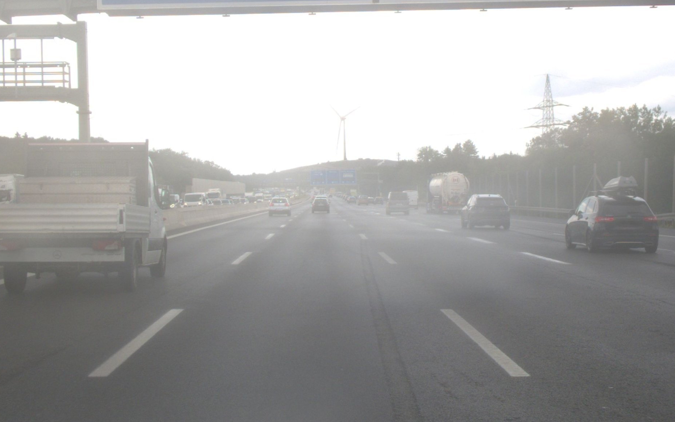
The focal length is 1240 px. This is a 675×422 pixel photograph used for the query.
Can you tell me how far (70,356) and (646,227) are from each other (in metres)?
21.8

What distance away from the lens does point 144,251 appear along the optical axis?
18.9m

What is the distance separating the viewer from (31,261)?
1638 centimetres

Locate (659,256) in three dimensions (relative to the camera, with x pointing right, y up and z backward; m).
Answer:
(8.14, -1.14, -31.46)

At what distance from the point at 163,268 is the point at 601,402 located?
12924 millimetres

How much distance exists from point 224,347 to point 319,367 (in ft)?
5.30

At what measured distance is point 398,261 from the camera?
29137 millimetres

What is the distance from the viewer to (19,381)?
10.3 m

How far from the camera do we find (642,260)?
31203 mm

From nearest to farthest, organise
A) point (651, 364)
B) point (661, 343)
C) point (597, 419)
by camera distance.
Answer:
point (597, 419), point (651, 364), point (661, 343)

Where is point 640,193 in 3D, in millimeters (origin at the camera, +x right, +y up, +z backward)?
(8042, 467, -32979)

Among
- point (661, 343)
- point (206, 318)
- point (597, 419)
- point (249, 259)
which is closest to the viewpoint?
point (597, 419)

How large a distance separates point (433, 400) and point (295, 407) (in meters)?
1.04

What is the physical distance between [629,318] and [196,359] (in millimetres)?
6409

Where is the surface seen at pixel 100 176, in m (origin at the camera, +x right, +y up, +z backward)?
(-3.55, 0.52, -18.61)

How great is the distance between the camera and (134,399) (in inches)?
370

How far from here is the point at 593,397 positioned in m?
9.46

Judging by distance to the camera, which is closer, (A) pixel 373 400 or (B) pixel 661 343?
(A) pixel 373 400

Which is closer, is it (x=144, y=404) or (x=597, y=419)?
(x=597, y=419)

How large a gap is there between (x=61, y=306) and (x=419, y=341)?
6.16 metres

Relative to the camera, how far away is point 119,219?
16.2 metres

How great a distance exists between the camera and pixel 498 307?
1715cm

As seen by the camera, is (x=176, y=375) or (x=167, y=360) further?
(x=167, y=360)
